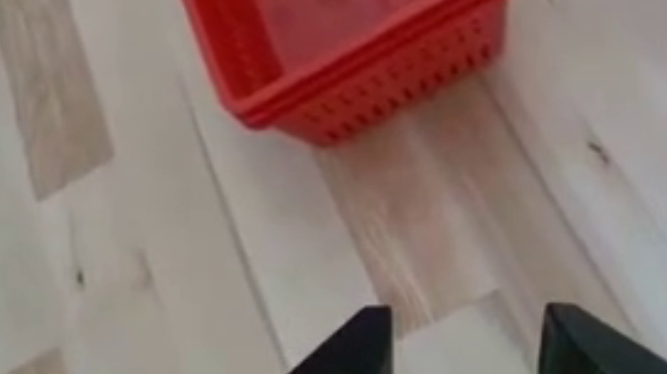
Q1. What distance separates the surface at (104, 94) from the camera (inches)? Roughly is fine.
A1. 16 inches

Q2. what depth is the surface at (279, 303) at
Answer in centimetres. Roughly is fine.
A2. 33 centimetres

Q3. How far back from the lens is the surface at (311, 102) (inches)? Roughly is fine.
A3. 11 inches

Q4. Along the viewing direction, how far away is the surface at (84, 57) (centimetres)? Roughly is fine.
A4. 42 centimetres

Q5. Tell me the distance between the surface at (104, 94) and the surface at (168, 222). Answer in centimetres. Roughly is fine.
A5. 9 centimetres

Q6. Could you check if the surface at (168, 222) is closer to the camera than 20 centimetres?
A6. no

